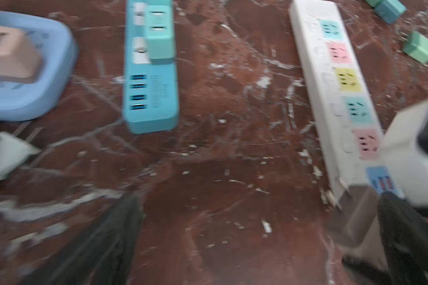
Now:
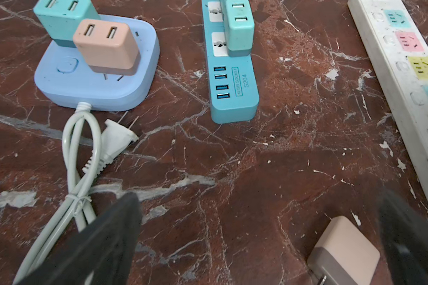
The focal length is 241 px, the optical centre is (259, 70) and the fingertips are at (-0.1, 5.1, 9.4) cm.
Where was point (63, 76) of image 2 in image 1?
out of view
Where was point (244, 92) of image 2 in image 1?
[162, 103]
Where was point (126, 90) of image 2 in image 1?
[25, 99]
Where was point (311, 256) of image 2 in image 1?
[216, 265]
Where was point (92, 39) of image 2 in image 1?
out of view
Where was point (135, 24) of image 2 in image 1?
[44, 25]
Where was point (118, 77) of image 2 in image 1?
[15, 85]
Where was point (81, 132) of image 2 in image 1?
out of view
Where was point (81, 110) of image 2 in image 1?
out of view
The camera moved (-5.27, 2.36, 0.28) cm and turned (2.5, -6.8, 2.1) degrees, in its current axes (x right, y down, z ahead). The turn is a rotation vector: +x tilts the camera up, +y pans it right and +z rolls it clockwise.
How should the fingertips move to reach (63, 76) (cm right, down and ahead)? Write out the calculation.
In image 1: out of view, so can't triangulate
Depth ~ 22.7 cm
Right of the camera = (x - centre x) * depth / focal length = (63 - 259) * 22.7 / 241 = -18.5 cm
Down from the camera = (y - centre y) * depth / focal length = (76 - 70) * 22.7 / 241 = 0.6 cm
From the fingertips = (right, down, depth) - fingertips = (-18.5, 0.6, 22.7) - (-0.1, 5.1, 9.4) = (-18.4, -4.5, 13.3) cm
Between the fingers? no
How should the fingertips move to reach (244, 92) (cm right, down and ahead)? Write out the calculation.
In image 1: (162, 103)
Lens distortion: small
With the camera's turn undone = (162, 103) rotated by (-2.5, 6.8, -2.1) degrees = (195, 115)
Parallax in x = 195 - 244 = -49 px
Pixels from centre = 195 - 259 = -64 px
Depth = (focal length * move right - pixels from centre * move ahead) / parallax = (241 * (-5.27) - (-64) * 0.28) / (-49) = (-1270.07 - (-17.92)) / (-49) = -1252.15 / (-49) = 25.6 cm
Right of the camera ~ -1.5 cm
Down from the camera ~ 2.2 cm
From the fingertips = (right, down, depth) - fingertips = (-1.5, 2.2, 25.6) - (-0.1, 5.1, 9.4) = (-1.4, -2.9, 16.2) cm
Between the fingers? no
